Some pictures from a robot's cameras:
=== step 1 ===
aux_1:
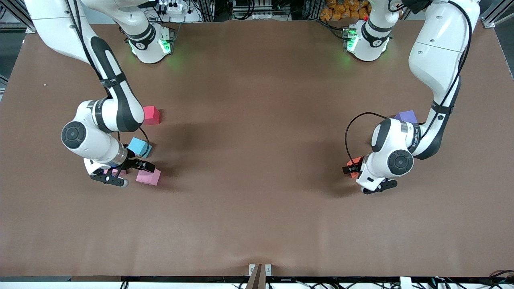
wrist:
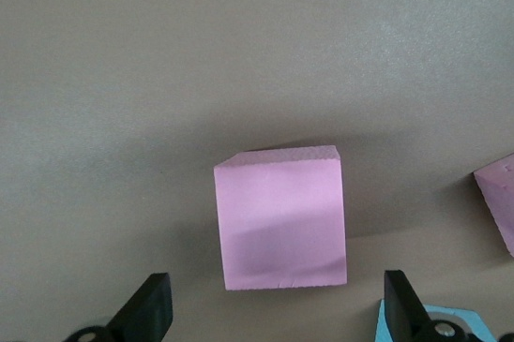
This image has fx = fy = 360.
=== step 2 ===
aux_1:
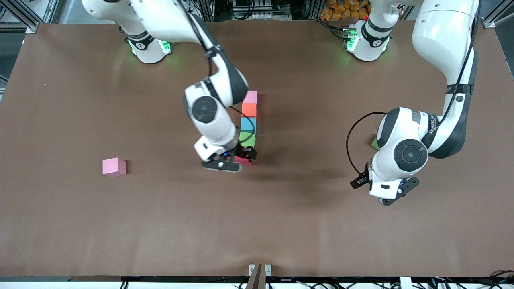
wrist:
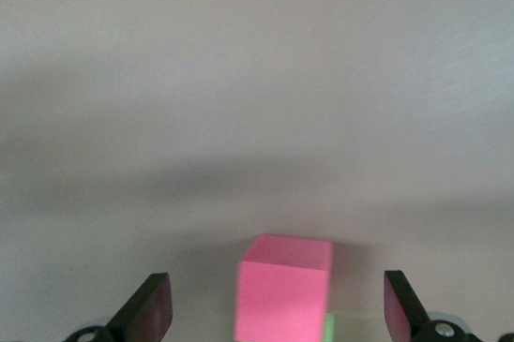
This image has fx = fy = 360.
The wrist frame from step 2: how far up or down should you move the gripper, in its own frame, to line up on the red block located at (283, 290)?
down by 0.047 m
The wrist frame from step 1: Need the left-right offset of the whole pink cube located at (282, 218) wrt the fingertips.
right by 0.002 m
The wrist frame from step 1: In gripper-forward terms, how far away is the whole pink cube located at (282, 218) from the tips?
approximately 0.009 m
